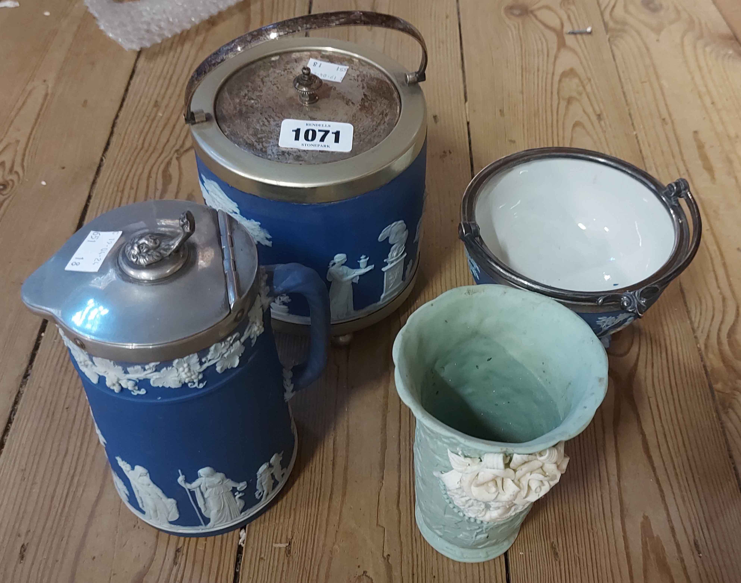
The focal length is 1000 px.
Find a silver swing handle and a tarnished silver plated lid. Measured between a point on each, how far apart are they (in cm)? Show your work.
Silver swing handle: at (300, 28), depth ≈ 57.2 cm
Tarnished silver plated lid: at (301, 92), depth ≈ 58.8 cm
Offset in the image plane ≈ 3.4 cm
Depth offset = 58.8 - 57.2 = 1.6 cm
Distance = sqrt(offset in the image plane^2 + depth offset^2) = sqrt(3.4^2 + 1.6^2) = 3.8 cm
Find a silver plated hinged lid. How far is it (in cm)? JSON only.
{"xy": [152, 282], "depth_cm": 46.6}
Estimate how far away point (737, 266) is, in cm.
71.0
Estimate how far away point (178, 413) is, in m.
0.489
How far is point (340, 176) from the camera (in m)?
0.545
